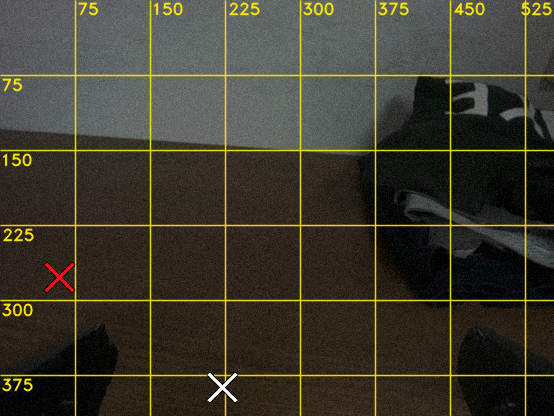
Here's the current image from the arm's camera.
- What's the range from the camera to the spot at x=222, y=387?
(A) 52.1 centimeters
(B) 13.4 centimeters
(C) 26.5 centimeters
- C
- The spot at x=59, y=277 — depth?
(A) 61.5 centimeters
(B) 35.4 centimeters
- B
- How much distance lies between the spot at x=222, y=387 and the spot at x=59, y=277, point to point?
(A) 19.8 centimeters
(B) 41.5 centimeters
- A
